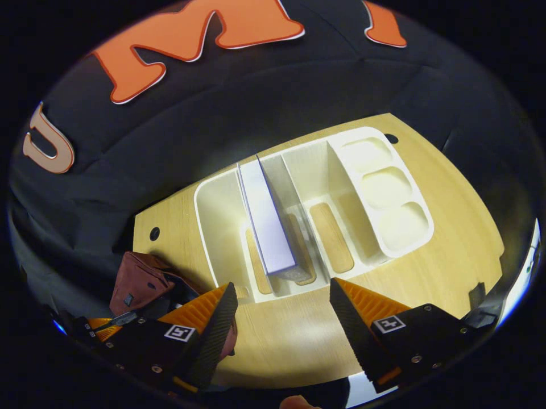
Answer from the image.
Pixel x=319, y=141 appears at a camera distance of 273 mm.
From the viewpoint of this photo, pixel x=324, y=215 is 394 mm away.
For pixel x=172, y=166 versus pixel x=254, y=271, closer to the camera is pixel x=254, y=271.
As the crow flies, pixel x=172, y=166 to pixel x=284, y=77 is 379 mm.
Relative to the camera, pixel x=284, y=77 sits at a depth of 283 mm.
Looking through the camera, pixel x=222, y=148 is about 458 mm away.
